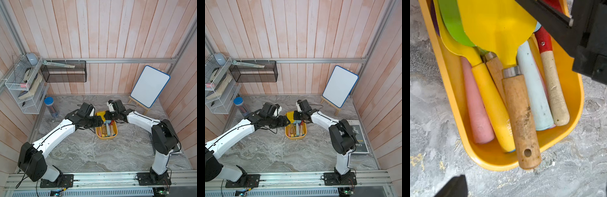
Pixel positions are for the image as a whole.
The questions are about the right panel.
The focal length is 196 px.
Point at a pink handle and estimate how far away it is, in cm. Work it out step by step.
Pixel: (476, 110)
Edges: (460, 61), (486, 143)
Size in the image = √((486 − 460)² + (143 − 61)²) = 86 px
Physical size ≈ 9.4 cm
Depth = focal length × physical size ÷ size in the image = 196 × 9.4 ÷ 86 = 21.4 cm
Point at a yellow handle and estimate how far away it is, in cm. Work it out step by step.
Pixel: (493, 101)
Edges: (479, 64), (511, 151)
Size in the image = √((511 − 479)² + (151 − 64)²) = 93 px
Physical size ≈ 9.9 cm
Depth = focal length × physical size ÷ size in the image = 196 × 9.9 ÷ 93 = 20.9 cm
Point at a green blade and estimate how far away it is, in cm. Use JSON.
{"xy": [447, 4], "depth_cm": 16.3}
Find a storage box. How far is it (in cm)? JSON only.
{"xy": [488, 160], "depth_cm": 20.1}
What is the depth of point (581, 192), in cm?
35.0
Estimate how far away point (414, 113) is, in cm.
22.0
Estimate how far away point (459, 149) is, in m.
0.24
